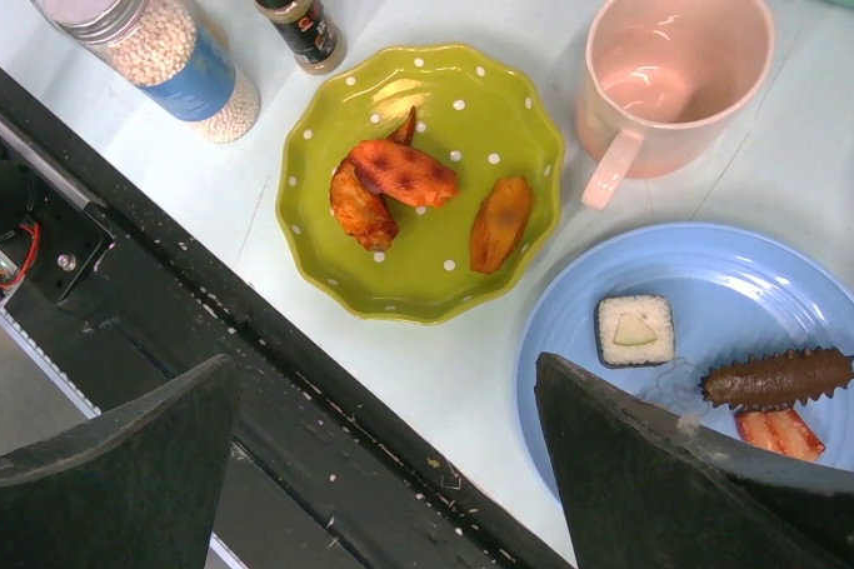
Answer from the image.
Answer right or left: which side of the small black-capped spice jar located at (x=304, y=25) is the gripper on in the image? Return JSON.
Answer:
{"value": "right"}
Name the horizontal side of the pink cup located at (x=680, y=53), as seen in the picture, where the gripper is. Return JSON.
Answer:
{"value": "left"}
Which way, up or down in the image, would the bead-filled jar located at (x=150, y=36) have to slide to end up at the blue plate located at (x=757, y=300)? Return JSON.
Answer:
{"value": "down"}
